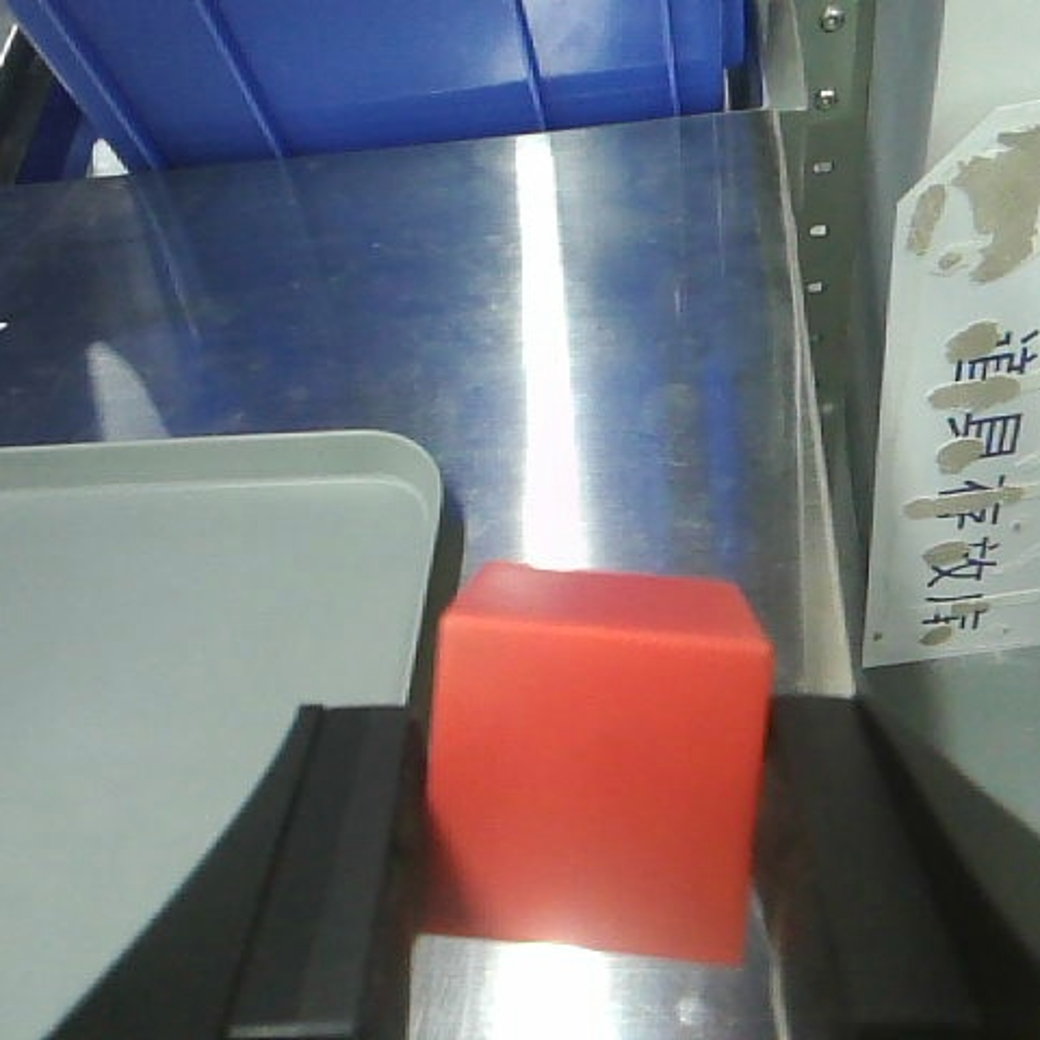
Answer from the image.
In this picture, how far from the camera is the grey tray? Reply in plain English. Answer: Roughly 36.1cm from the viewpoint.
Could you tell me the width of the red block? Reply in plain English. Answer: Just about 3.1cm.
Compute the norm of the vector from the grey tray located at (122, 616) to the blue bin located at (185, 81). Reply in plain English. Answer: roughly 28.9cm
